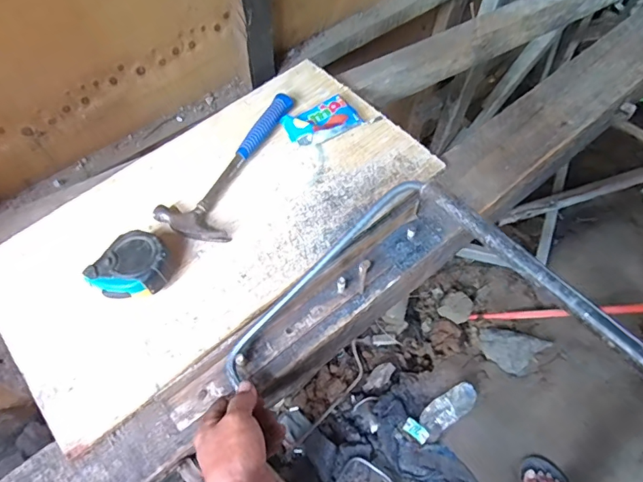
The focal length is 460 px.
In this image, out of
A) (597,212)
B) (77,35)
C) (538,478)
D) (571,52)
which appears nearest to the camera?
(77,35)

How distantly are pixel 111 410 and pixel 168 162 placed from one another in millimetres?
344

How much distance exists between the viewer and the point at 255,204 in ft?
2.033

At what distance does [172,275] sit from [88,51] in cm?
38.2

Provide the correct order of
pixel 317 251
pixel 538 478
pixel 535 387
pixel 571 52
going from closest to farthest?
1. pixel 317 251
2. pixel 538 478
3. pixel 535 387
4. pixel 571 52

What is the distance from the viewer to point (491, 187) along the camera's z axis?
643 millimetres

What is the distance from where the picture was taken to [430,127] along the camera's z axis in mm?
1686

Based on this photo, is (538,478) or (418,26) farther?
(418,26)

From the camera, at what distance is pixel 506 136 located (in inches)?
27.12

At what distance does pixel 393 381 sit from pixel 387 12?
0.988 metres

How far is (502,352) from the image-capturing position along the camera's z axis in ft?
4.259

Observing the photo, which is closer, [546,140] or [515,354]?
[546,140]

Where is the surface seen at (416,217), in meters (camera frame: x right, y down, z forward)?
(0.127, -0.031, 0.609)

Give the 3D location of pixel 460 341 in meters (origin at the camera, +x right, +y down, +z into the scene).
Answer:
(0.416, 0.302, 1.365)

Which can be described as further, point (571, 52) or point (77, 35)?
point (571, 52)

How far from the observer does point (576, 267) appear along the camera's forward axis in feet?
4.751

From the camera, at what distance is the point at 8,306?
0.557 meters

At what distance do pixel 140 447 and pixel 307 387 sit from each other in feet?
3.062

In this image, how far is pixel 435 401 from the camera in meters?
1.256

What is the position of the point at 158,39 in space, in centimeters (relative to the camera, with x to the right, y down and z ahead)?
(-26.8, -33.2, 74.8)

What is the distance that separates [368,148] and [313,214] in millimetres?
141

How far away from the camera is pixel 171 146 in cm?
68.4

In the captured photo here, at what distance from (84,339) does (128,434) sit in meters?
0.125
